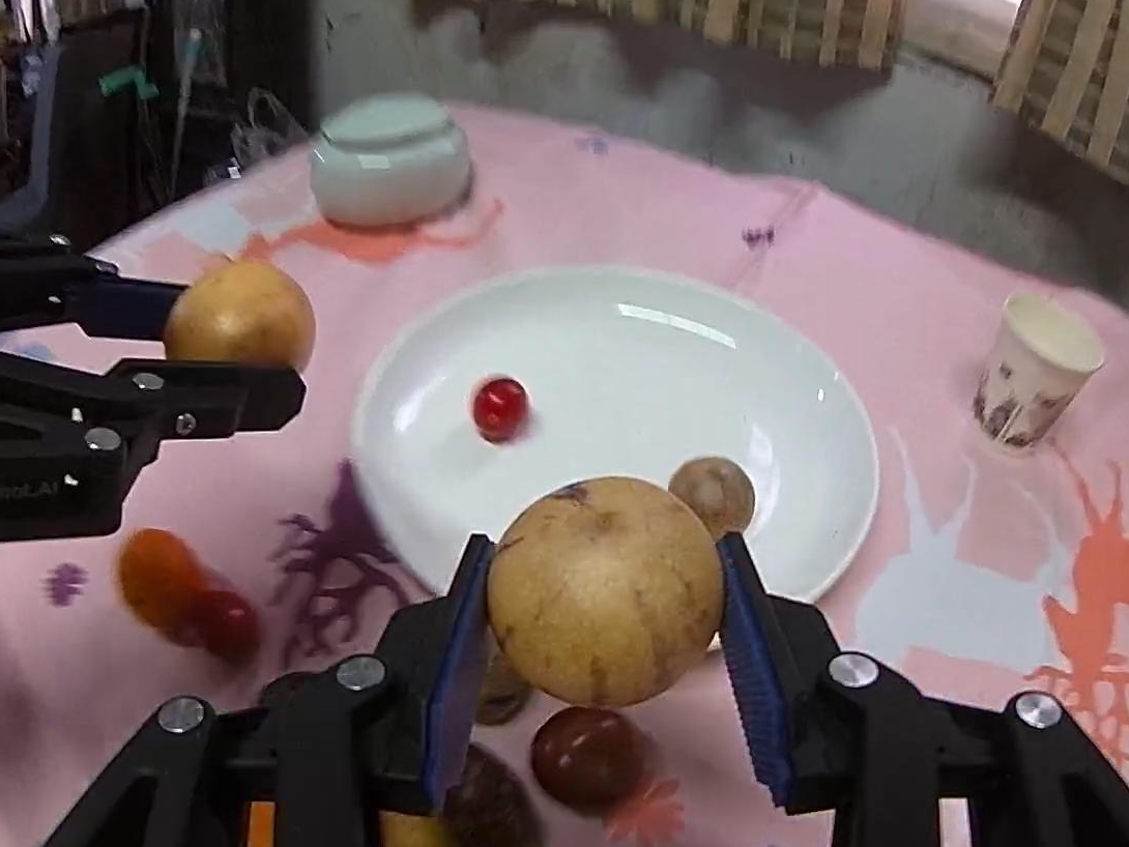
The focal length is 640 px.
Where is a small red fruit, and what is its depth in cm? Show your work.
Pixel: (500, 399)
Opposite edges: (495, 377), (506, 441)
Size in pixels = √((506 - 495)² + (441 - 377)²) = 65 px
Real size ≈ 3.2 cm
Depth = focal length × real size / size in pixels = 640 × 3.2 / 65 = 31.5 cm
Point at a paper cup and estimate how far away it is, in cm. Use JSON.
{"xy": [1046, 352], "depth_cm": 28.7}
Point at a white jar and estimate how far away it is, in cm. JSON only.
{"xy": [391, 161], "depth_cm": 44.5}
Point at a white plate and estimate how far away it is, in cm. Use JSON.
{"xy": [644, 371], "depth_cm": 36.9}
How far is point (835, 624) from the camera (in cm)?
25.9
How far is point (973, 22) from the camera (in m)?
0.718
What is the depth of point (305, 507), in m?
0.278
